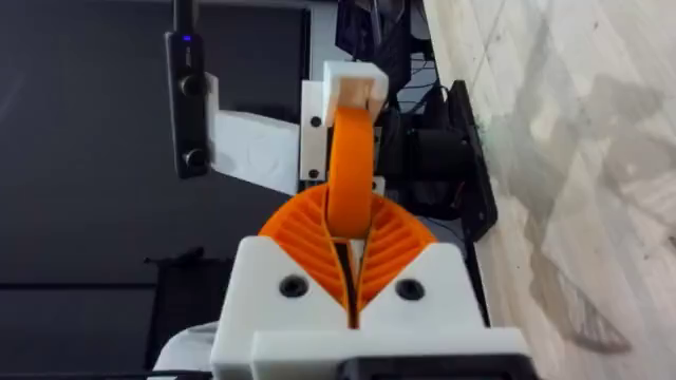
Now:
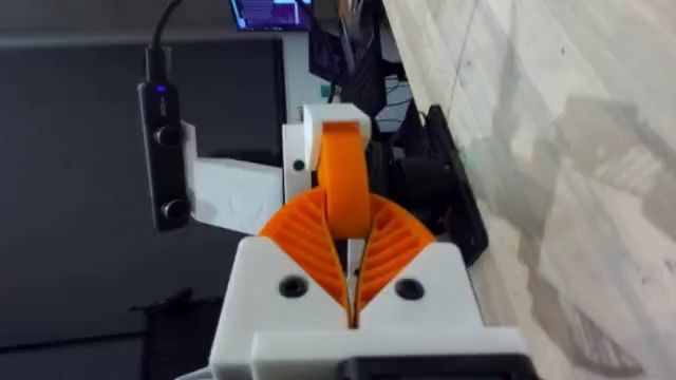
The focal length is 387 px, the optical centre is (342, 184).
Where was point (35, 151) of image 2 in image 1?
[62, 100]
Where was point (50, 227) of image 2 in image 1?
[73, 175]
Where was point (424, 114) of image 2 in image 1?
[446, 89]
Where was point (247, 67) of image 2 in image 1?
[274, 33]
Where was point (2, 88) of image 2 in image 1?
[35, 34]
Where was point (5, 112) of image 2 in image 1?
[36, 59]
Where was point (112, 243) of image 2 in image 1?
[130, 196]
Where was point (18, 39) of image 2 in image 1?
out of view
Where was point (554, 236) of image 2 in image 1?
[562, 215]
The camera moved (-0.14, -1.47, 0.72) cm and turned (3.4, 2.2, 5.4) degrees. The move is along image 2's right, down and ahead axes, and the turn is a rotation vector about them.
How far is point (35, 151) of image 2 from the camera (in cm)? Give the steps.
In image 1: (62, 100)
Lens distortion: small
Without the rotation = (62, 100) rotated by (-3.4, -2.2, -5.4) degrees = (36, 149)
Parallax in y = 149 - 151 = -2 px, too small to triangulate
Estimated depth ≈ 226.8 cm
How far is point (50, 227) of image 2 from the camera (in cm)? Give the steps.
In image 1: (73, 175)
Lens distortion: small
Without the rotation = (73, 175) rotated by (-3.4, -2.2, -5.4) degrees = (51, 225)
Parallax in y = 225 - 227 = -2 px, too small to triangulate
Estimated depth ≈ 216.8 cm
